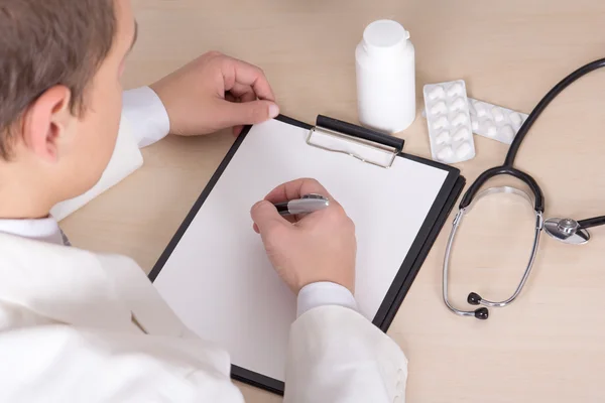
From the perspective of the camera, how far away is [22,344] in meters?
0.62

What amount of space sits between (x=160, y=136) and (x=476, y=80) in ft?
1.33

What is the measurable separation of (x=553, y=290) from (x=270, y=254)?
0.30 meters

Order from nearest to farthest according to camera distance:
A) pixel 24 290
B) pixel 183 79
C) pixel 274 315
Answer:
pixel 24 290
pixel 274 315
pixel 183 79

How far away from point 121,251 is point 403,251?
1.08ft

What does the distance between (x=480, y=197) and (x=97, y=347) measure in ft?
1.54

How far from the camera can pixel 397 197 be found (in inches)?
36.5

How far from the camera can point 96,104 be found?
72cm

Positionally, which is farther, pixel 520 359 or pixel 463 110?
pixel 463 110

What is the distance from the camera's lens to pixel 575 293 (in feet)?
2.73

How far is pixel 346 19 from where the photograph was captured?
1117 millimetres

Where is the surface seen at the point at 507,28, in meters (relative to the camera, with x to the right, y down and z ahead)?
(0.27, -0.23, 1.06)

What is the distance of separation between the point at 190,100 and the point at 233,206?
0.16m

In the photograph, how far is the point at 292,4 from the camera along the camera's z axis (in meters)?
1.15

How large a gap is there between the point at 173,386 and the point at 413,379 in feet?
0.85

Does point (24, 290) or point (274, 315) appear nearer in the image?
point (24, 290)

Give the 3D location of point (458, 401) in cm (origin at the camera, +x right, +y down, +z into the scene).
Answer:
(15, 20, 79)

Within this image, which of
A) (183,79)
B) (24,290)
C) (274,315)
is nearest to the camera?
(24,290)

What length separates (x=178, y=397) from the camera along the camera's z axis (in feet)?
2.22

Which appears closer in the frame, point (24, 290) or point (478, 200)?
point (24, 290)

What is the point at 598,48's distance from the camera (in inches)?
40.1

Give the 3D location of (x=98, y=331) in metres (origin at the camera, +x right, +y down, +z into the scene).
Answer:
(-0.17, 0.11, 0.67)

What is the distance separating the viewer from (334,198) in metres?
0.93
